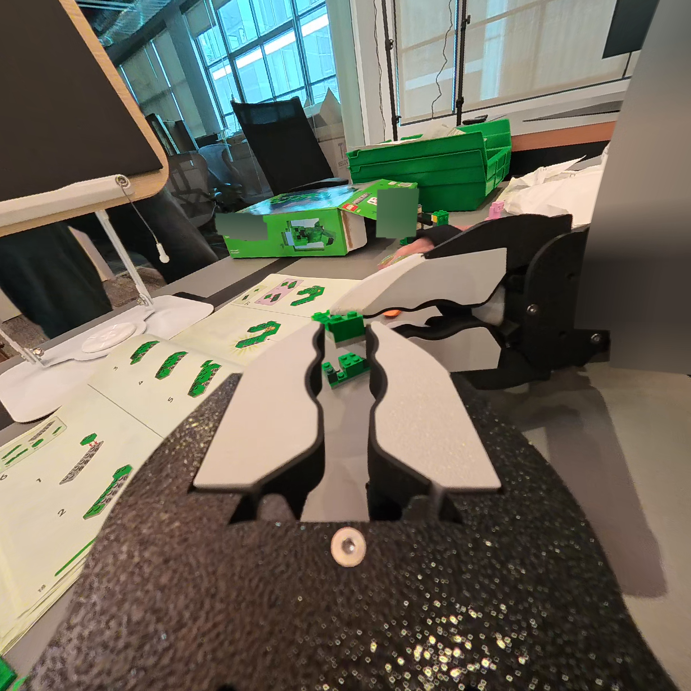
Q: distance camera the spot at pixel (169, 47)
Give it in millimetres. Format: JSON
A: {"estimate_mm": 4545}
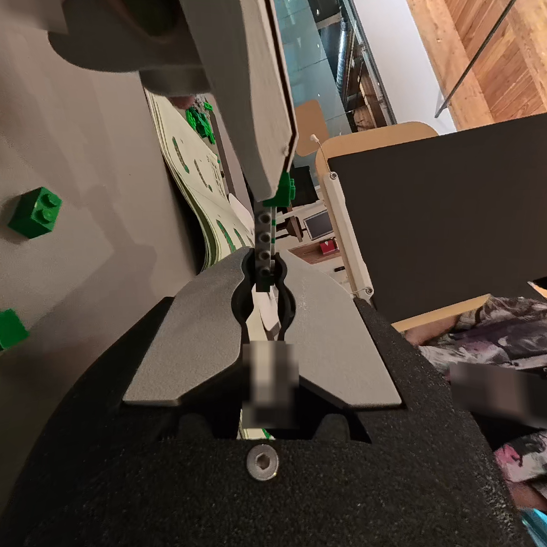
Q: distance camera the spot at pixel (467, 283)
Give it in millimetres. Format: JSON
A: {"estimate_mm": 462}
